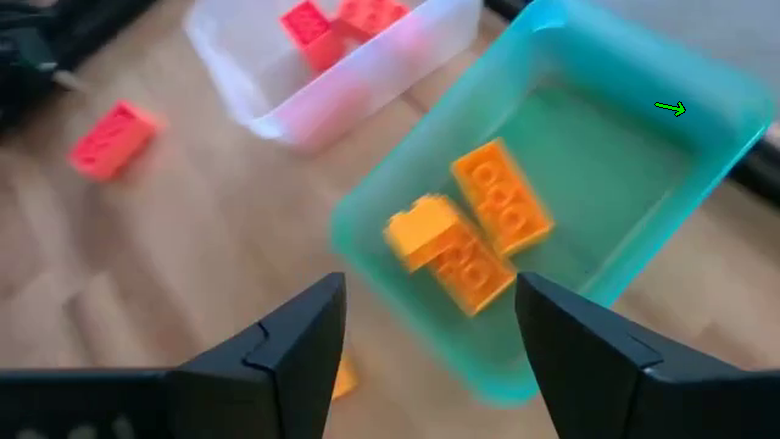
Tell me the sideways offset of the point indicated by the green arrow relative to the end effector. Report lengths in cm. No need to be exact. 15cm to the right
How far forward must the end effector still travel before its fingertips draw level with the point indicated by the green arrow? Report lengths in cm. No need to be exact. 13cm
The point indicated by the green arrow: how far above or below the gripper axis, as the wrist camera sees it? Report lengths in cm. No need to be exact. 4cm up
